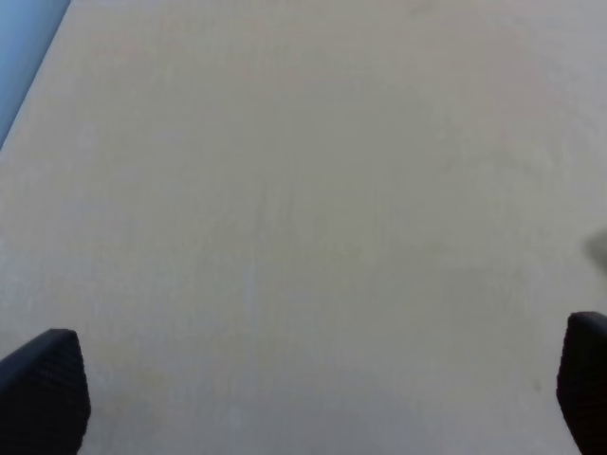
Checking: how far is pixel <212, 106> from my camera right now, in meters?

0.486

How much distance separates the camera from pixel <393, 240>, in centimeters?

41.4

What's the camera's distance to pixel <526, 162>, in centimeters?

45.0

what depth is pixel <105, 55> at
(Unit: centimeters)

51.9

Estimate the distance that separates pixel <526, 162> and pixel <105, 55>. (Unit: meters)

0.370

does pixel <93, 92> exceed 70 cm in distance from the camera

No.

